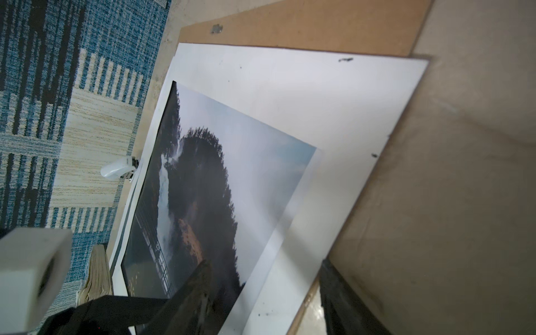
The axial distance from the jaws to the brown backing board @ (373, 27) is 0.058 meters.
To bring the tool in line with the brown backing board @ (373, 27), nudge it right.
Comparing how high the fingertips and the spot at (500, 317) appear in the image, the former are higher.
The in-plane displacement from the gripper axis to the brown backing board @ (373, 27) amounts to 0.059 meters to the right and 0.104 meters up.
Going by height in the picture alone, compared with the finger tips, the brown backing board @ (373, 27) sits higher.
